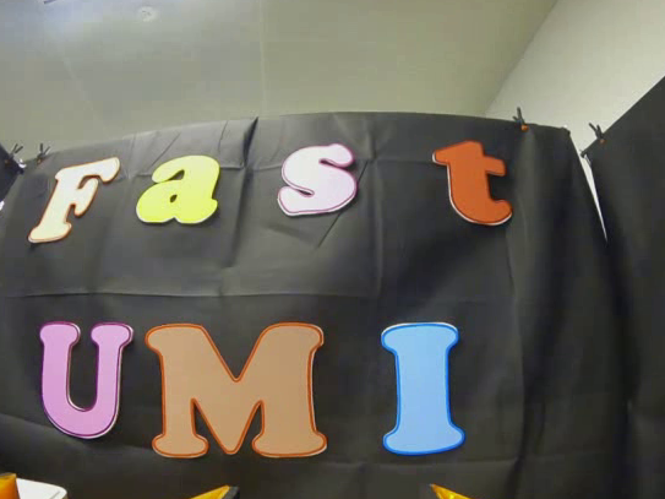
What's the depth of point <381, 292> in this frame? 80.4 cm.
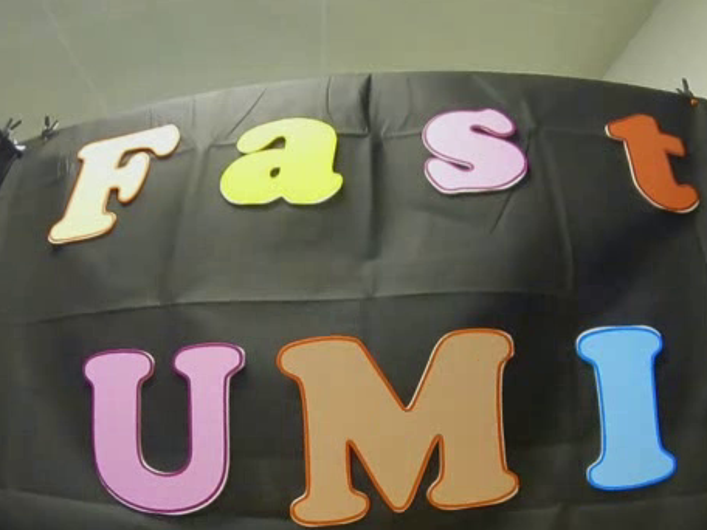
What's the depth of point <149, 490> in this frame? 63.4 cm.
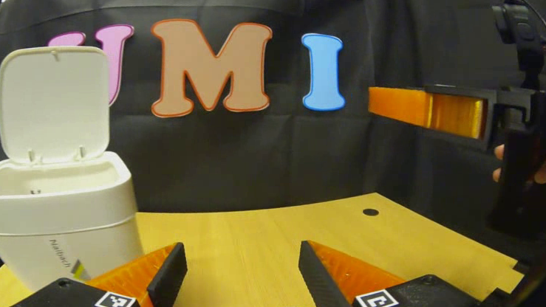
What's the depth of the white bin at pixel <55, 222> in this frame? 12.9 cm.
